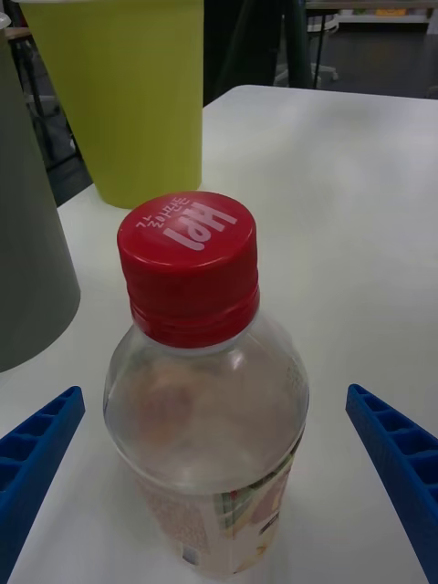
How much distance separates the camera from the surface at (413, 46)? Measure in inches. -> Roughly 157.4 inches from the viewpoint.
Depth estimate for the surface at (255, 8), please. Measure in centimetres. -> 120.5 centimetres from the camera.
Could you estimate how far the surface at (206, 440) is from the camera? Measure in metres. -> It's roughly 0.100 metres from the lens.
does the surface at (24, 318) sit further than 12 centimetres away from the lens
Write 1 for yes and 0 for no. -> 1
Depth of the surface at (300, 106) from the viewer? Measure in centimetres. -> Roughly 78.4 centimetres.
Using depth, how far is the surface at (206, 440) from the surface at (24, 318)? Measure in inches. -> It's about 10.0 inches.
